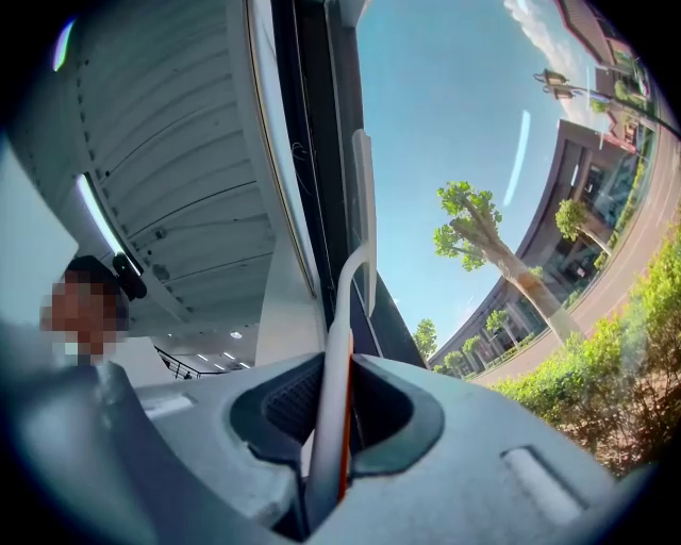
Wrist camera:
[INFO] range offset the surface at (239, 208) behind the squeegee at (338, 351): 1.067 meters
[INFO] the surface at (271, 234) z distance from camera: 1.397 meters
[INFO] deeper of the surface at (333, 368) and the surface at (268, 354): the surface at (268, 354)
[INFO] the surface at (342, 343) → the squeegee at (338, 351) length: 0.006 meters
[INFO] larger camera distance the surface at (209, 291) or the surface at (342, 343): the surface at (209, 291)
